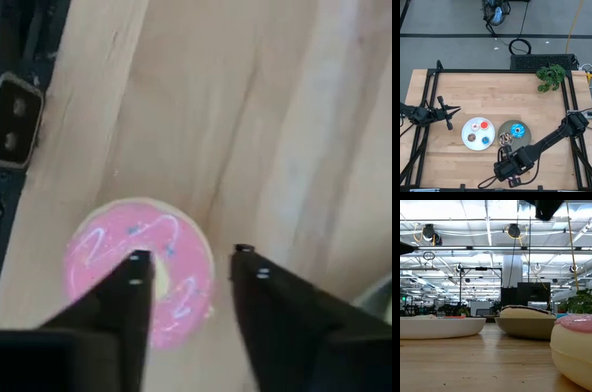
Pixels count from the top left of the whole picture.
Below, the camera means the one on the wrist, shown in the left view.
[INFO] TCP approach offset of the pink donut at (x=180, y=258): 2in
